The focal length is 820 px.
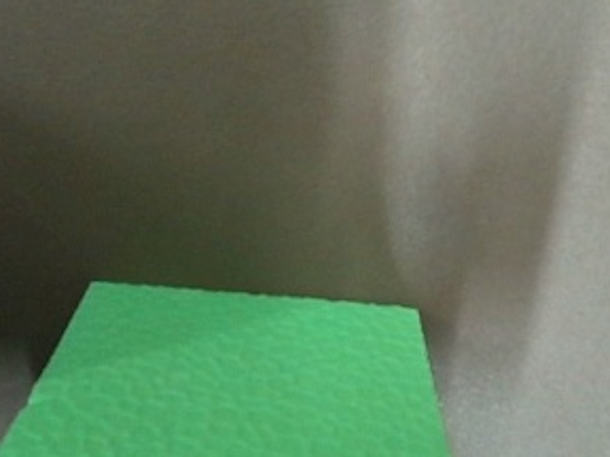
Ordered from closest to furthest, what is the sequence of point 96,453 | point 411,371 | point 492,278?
1. point 96,453
2. point 411,371
3. point 492,278

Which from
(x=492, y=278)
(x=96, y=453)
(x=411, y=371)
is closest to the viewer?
(x=96, y=453)

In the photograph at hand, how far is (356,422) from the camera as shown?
0.12 metres

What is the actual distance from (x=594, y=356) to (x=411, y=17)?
7.3cm

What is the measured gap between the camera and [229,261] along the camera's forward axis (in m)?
0.15

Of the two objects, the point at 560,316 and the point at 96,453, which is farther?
the point at 560,316

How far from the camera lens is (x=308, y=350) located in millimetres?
133

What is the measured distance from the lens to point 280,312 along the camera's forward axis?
14.3 cm

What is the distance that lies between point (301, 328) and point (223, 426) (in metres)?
0.03

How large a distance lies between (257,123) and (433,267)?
0.135 feet

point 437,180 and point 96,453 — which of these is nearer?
point 96,453

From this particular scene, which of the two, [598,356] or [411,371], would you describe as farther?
[598,356]

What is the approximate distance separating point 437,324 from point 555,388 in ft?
0.09

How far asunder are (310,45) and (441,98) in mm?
24

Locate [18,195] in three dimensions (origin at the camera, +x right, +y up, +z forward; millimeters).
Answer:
(-51, 6, 144)

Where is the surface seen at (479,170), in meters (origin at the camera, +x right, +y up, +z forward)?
(0.030, 0.010, 0.143)

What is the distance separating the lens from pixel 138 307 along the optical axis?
0.460ft

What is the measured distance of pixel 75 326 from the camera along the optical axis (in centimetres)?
13.2

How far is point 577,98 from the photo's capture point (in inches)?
5.46

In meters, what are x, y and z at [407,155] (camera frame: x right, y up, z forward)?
(0.018, 0.012, 0.142)

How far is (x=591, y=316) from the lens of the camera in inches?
6.05

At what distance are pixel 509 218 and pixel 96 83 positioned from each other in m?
0.07

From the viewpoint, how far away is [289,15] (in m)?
0.13
